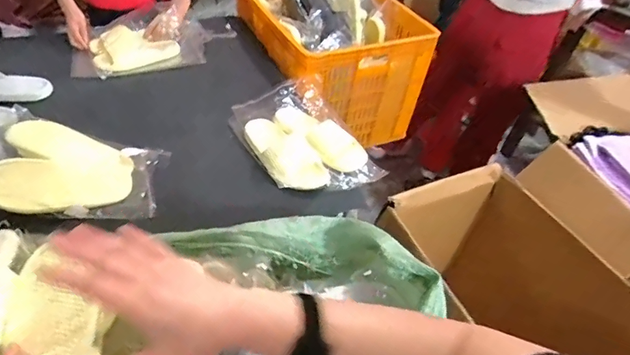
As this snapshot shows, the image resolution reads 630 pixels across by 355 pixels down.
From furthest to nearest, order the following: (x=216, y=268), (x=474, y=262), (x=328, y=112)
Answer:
(x=474, y=262) > (x=328, y=112) > (x=216, y=268)

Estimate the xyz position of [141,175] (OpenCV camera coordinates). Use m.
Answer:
(-0.380, -0.004, 0.877)

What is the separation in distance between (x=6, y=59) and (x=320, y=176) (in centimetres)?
167.5

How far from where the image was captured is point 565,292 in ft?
3.886

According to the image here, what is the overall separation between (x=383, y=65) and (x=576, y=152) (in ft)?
2.246

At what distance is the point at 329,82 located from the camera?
1.277 meters

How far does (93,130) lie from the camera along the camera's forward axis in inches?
44.13

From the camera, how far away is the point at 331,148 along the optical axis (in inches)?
39.86

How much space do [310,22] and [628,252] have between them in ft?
3.770

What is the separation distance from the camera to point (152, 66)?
1220 millimetres

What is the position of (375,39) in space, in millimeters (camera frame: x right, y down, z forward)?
(216, -500, 1515)

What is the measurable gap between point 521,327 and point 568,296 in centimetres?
17.6

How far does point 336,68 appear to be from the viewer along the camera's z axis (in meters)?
1.270

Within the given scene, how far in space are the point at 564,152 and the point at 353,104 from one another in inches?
27.08

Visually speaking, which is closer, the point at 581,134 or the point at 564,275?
the point at 564,275

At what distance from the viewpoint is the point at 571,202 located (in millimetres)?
1274

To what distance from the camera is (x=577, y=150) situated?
1.402 m

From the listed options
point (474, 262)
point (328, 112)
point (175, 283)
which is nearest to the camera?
point (175, 283)

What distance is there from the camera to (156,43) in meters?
1.294

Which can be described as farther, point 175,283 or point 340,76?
point 340,76

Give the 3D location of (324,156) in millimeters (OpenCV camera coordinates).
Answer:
(20, -52, 1002)

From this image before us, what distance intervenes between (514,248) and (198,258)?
2.995 feet

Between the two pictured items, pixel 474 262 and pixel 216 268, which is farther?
pixel 474 262
